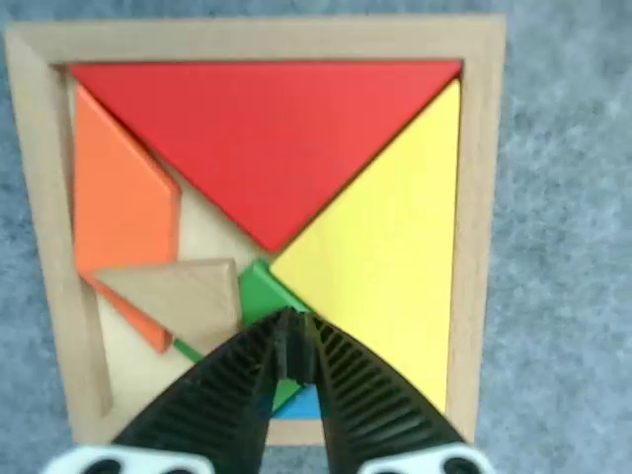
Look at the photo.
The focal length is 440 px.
The tray @ x=258, y=40 sits 0.109 m from the camera.
The range from the camera to the spot at x=486, y=352 is 0.135 m.
From where the picture was taken, the spot at x=508, y=213 is about 0.125 m away.
From the look of it, the spot at x=90, y=427 is 0.136 m from the camera.
A string stretched from the tray @ x=258, y=40 to the spot at x=486, y=352 would measure 0.108 m.
From the spot at x=348, y=49 to the spot at x=90, y=427 it is 0.132 m.
The distance between the camera and the spot at x=602, y=255 comes out to 0.127 m.
From the look of it, the spot at x=560, y=114 is 0.119 m from the camera.
